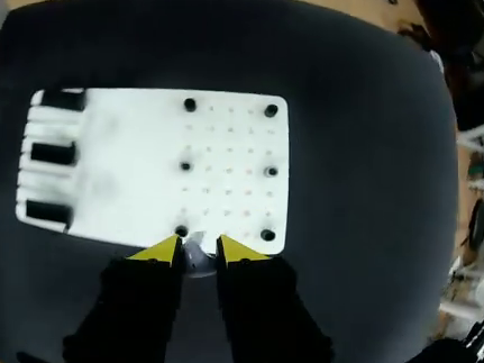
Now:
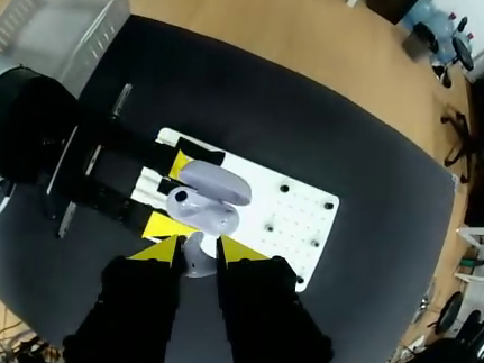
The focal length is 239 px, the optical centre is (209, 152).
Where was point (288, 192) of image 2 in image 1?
[198, 109]
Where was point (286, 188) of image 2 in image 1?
[193, 103]
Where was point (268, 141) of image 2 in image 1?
[157, 58]
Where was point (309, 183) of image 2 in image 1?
[229, 90]
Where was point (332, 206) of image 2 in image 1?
[277, 109]
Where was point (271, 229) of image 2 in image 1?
[189, 167]
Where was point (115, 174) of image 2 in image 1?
[4, 165]
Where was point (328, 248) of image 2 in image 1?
[295, 173]
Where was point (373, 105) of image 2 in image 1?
hidden
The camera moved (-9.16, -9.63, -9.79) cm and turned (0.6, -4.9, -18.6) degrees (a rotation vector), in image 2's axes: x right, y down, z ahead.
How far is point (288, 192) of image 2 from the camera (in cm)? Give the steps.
Match in image 1: (198, 109)
Lens distortion: small
Without the rotation = (198, 109) rotated by (-0.6, 4.9, 18.6) degrees = (232, 113)
Disparity in y = 113 − 192 = -79 px
Pixels from centre = 113 − 152 = -39 px
Depth = (focal length × move down − pixels from centre × move ahead) ÷ disparity = (239 × (-9.63) − (-39) × (-9.79)) ÷ (-79) = (-2301.57 − 381.81) ÷ (-79) = -2683.38 ÷ (-79) = 34.0 cm
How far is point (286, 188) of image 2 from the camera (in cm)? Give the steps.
Match in image 1: (193, 103)
Lens distortion: small
Without the rotation = (193, 103) rotated by (-0.6, 4.9, 18.6) degrees = (229, 106)
Disparity in y = 106 − 188 = -82 px
Pixels from centre = 106 − 152 = -46 px
Depth = (focal length × move down − pixels from centre × move ahead) ÷ disparity = (239 × (-9.63) − (-46) × (-9.79)) ÷ (-82) = (-2301.57 − 450.34) ÷ (-82) = -2751.91 ÷ (-82) = 33.6 cm
